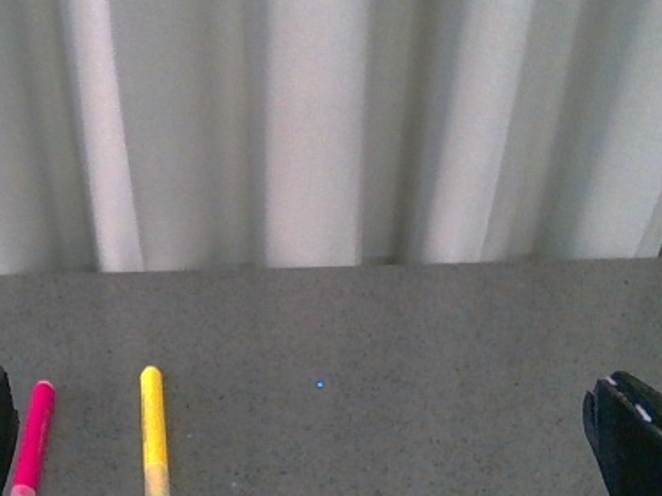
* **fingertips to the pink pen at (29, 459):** 13.9 cm to the left, 28.0 cm down and 24.0 cm forward
